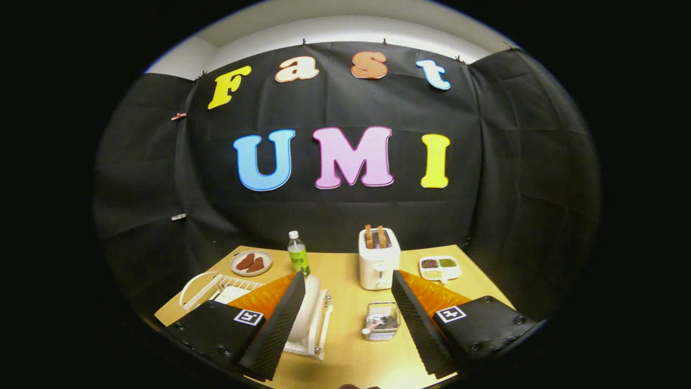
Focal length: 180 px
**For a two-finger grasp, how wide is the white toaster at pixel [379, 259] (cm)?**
12cm

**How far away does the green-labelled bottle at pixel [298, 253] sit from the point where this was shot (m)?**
0.52m

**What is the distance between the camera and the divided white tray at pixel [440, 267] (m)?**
0.55m

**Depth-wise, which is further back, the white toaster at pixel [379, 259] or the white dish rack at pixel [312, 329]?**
the white toaster

